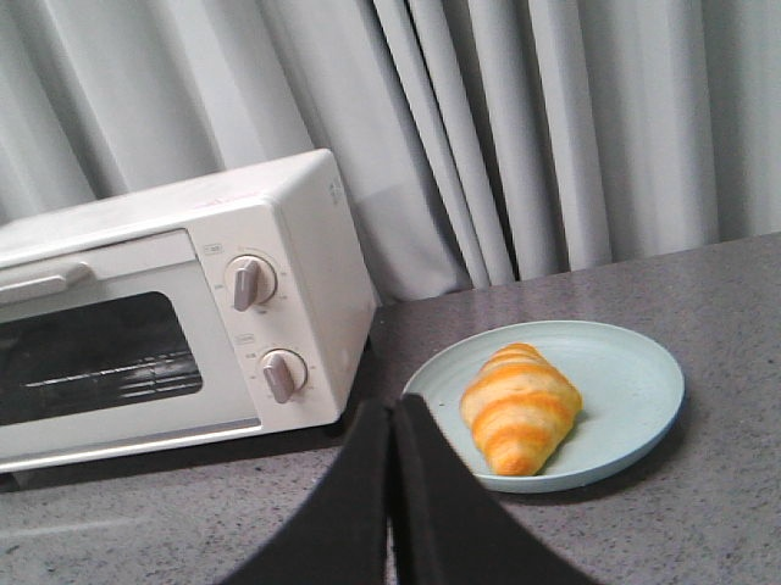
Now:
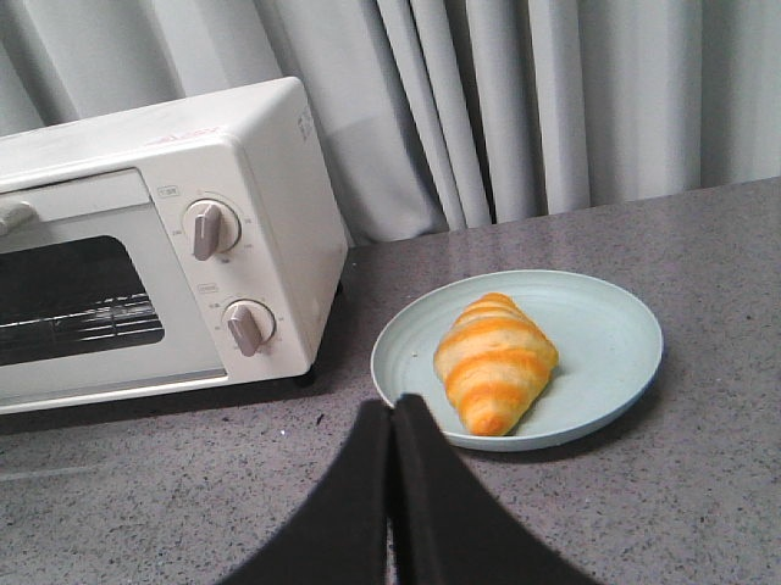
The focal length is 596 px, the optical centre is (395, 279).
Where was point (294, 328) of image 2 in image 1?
[325, 376]
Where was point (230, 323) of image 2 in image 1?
[265, 371]
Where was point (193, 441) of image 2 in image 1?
[227, 490]
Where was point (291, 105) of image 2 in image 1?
[323, 172]
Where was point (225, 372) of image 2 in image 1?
[258, 421]
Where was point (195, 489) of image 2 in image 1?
[229, 535]
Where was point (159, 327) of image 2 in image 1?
[197, 381]
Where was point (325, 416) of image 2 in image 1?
hidden
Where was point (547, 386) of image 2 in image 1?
[571, 431]
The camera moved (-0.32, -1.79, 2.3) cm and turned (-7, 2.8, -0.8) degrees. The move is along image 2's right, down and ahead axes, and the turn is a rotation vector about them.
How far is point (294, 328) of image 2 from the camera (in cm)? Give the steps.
Same point in image 1: (325, 376)
Lens distortion: small
With the camera's turn undone = (325, 376) rotated by (7, -2.8, 0.8) degrees = (295, 302)
Shift in y = 302 - 328 = -26 px
Pixels from centre = 302 - 279 = 23 px
Depth = (focal length × move down - pixels from centre × move ahead) / shift = (596 × (-1.79) - 23 × 2.3) / (-26) = (-1066.84 - 52.9) / (-26) = -1119.74 / (-26) = 43.1 cm
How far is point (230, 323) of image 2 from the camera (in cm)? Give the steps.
Same point in image 1: (265, 371)
Lens distortion: small
With the camera's turn undone = (265, 371) rotated by (7, -2.8, 0.8) degrees = (235, 296)
Shift in y = 296 - 323 = -27 px
Pixels from centre = 296 - 279 = 17 px
Depth = (focal length × move down - pixels from centre × move ahead) / shift = (596 × (-1.79) - 17 × 2.3) / (-27) = (-1066.84 - 39.1) / (-27) = -1105.94 / (-27) = 41.0 cm
